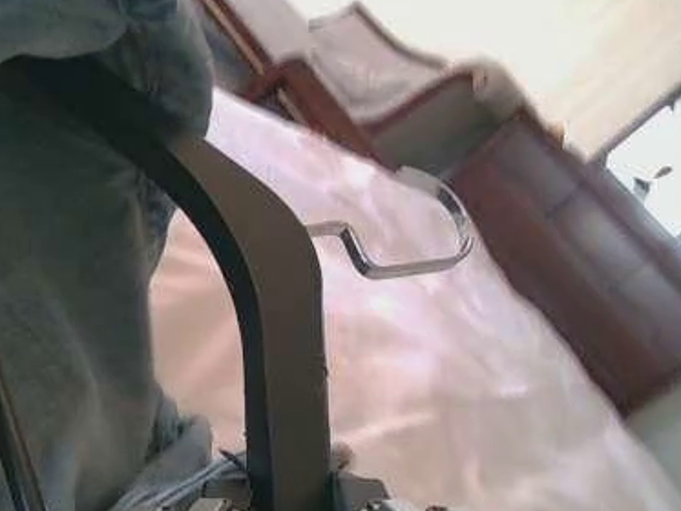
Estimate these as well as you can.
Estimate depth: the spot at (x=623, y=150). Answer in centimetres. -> 319.2 cm
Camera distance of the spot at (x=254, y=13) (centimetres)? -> 323.8 cm
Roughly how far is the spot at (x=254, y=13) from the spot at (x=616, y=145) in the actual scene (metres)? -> 1.646 m
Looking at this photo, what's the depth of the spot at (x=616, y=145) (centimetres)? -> 319.6 cm
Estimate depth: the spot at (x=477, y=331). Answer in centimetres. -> 91.3 cm
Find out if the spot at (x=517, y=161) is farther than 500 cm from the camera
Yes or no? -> no
